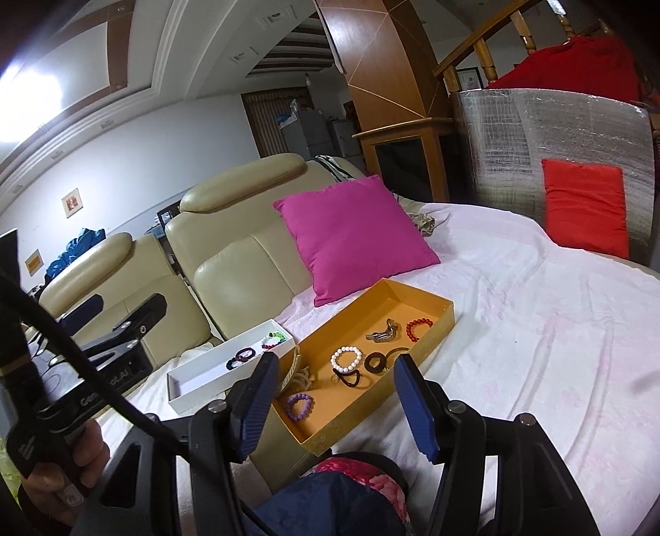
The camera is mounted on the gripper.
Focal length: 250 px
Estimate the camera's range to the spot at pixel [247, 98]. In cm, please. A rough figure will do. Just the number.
346
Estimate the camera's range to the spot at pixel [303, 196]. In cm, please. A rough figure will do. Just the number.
75
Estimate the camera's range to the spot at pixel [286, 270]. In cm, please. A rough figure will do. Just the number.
75
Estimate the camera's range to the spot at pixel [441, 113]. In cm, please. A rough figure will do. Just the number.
88
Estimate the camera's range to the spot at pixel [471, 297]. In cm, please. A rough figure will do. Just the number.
52
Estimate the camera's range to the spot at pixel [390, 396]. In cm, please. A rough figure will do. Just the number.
39
